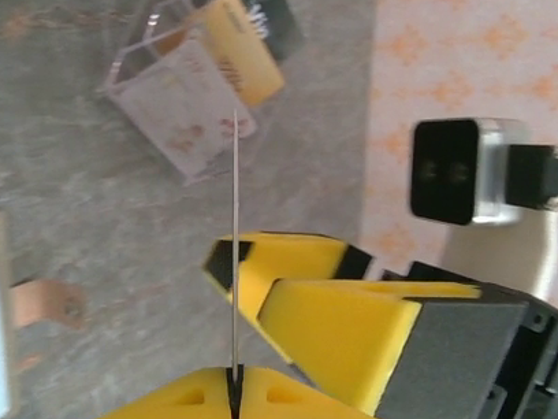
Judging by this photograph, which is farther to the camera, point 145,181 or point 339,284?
point 145,181

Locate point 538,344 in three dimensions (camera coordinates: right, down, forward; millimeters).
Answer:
(75, 39, 165)

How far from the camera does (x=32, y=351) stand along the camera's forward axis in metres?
0.268

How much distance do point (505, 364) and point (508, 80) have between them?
2.100ft

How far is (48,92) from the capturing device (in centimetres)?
26.5

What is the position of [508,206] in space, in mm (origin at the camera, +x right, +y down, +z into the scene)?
(83, -1, 204)

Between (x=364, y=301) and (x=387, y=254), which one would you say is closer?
(x=364, y=301)

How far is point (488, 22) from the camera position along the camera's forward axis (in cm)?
73.7

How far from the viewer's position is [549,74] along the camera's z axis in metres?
0.706

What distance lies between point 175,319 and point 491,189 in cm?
24.6

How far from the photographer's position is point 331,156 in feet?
2.074

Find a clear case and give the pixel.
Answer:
(186, 102)

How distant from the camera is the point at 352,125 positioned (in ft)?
2.263

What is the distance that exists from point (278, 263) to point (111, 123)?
148mm

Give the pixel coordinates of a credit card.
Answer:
(244, 54)

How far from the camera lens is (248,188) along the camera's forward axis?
0.461 meters

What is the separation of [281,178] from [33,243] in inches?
11.24

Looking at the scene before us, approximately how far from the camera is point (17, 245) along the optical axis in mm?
255

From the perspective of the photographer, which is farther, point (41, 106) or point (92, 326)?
point (92, 326)
